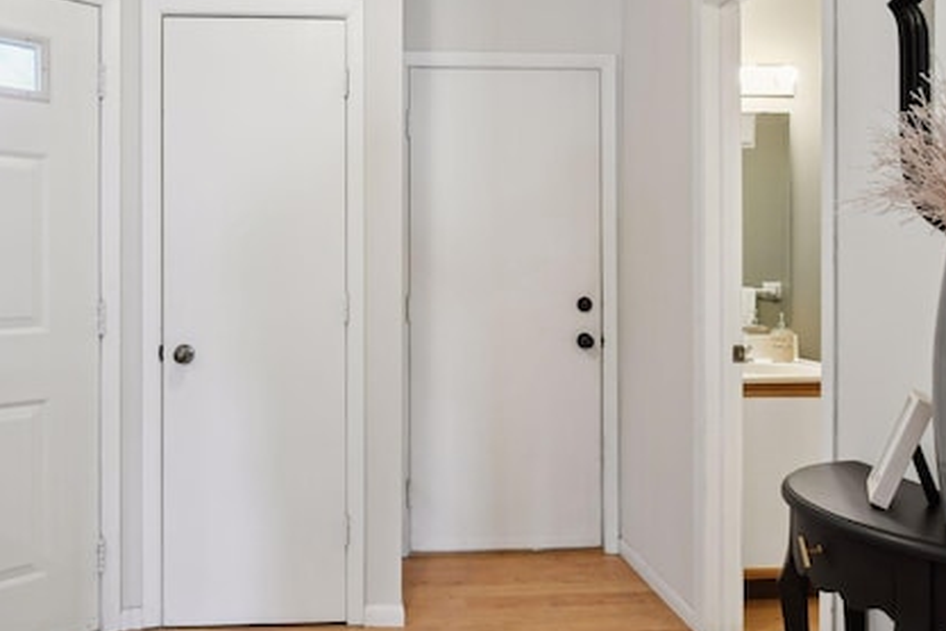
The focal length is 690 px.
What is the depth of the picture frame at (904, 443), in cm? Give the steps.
Endpoints: (930, 396), (874, 508)
Actual size ≈ 21.4 cm
Apparent size = √((930 - 874)² + (508 - 396)²) = 125 px
Depth = focal length · actual size / apparent size = 690 · 21.4 / 125 = 118.1 cm
